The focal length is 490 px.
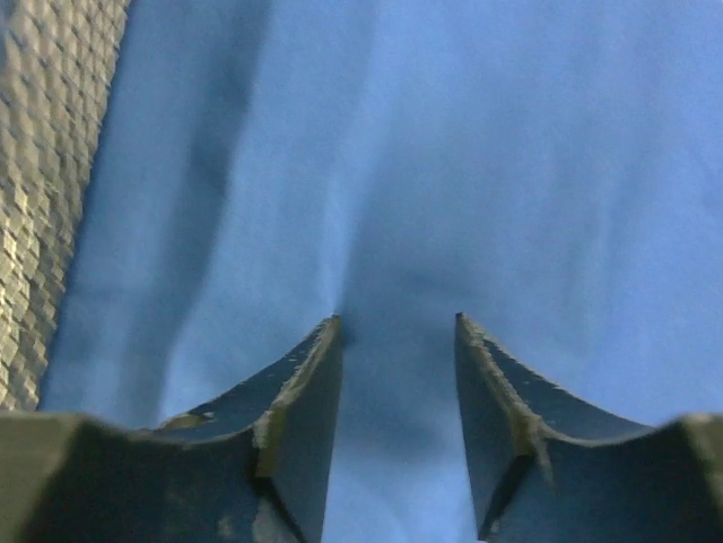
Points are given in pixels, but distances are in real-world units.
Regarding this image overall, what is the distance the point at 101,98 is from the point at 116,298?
55 mm

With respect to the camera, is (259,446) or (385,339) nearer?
(259,446)

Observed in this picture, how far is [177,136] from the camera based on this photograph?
145 mm

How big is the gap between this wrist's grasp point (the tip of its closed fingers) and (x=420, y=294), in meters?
0.016

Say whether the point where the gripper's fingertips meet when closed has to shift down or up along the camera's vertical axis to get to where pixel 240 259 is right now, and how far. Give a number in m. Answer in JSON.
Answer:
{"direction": "up", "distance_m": 0.021}

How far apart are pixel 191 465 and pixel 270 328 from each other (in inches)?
4.23

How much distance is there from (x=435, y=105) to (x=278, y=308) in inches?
3.17

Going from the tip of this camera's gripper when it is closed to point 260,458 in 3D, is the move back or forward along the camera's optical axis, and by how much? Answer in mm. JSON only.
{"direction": "back", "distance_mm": 84}

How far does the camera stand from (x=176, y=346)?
150mm

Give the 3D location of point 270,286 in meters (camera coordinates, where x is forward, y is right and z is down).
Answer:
(0.153, -0.027, 0.005)

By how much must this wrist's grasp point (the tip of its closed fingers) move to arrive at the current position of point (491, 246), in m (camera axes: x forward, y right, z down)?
(0.012, 0.033, -0.026)

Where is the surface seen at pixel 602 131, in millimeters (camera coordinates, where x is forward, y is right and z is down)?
(162, 84, -48)

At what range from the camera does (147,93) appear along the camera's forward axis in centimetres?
14.3

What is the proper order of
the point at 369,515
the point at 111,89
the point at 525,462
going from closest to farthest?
1. the point at 525,462
2. the point at 111,89
3. the point at 369,515

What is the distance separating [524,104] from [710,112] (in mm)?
74

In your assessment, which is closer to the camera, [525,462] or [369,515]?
[525,462]

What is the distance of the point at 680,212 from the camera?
0.556 feet

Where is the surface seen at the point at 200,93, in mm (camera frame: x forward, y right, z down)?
(145, -46, -51)

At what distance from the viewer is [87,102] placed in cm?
13.4

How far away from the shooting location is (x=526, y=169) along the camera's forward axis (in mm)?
160

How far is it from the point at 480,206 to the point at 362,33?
6.5 cm

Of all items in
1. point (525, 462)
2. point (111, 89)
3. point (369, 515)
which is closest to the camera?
point (525, 462)

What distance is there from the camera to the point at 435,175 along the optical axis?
156mm

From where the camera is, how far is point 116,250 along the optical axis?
0.478 ft

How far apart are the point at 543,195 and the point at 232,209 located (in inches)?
3.99

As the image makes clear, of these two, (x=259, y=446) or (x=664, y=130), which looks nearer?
(x=259, y=446)

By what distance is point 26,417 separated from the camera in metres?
0.036
